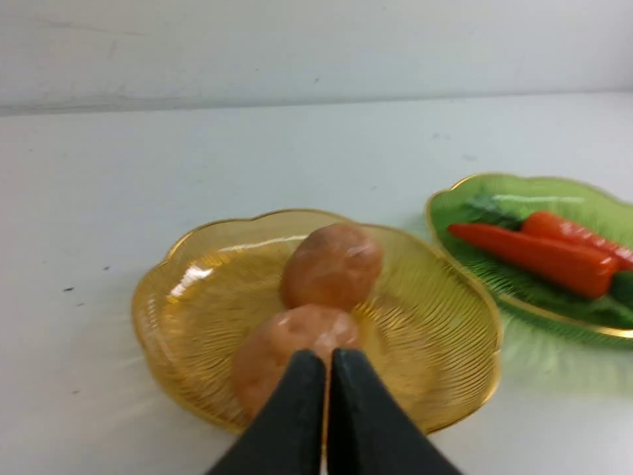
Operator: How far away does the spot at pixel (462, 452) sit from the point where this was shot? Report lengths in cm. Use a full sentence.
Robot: In this image, the depth of the spot at pixel (462, 452) is roughly 37.2 centimetres.
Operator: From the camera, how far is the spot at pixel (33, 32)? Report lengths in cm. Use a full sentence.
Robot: The range from the camera to the spot at pixel (33, 32) is 65.3 centimetres.
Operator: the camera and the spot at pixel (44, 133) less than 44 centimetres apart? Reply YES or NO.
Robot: NO
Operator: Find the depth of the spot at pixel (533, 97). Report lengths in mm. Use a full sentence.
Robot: The distance from the camera to the spot at pixel (533, 97) is 977 millimetres.
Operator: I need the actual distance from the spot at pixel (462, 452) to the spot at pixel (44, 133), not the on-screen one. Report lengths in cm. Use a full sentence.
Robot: The 3D distance between the spot at pixel (462, 452) and the spot at pixel (44, 133) comes to 53.0 centimetres.
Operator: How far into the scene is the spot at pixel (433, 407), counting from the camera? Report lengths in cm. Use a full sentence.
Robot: The camera sees the spot at pixel (433, 407) at a depth of 36.4 centimetres.
